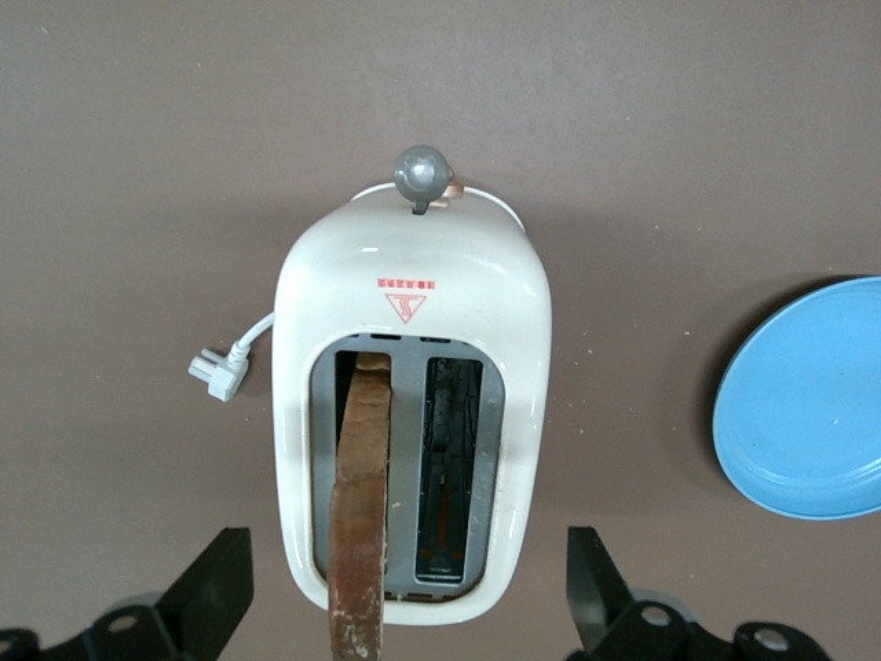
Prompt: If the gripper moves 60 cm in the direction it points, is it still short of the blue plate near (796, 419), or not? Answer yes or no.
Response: No

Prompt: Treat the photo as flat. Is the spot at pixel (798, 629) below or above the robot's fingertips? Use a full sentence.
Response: The spot at pixel (798, 629) appears below the robot's fingertips in the photo.

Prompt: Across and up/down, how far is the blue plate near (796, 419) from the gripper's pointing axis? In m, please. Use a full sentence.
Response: The alignment correction needed for the blue plate near (796, 419) in the tool frame is 0.285 m right and 0.025 m down.

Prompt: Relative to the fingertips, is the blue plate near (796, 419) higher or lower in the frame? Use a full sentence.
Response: In the frame, the blue plate near (796, 419) appears higher than the fingertips.

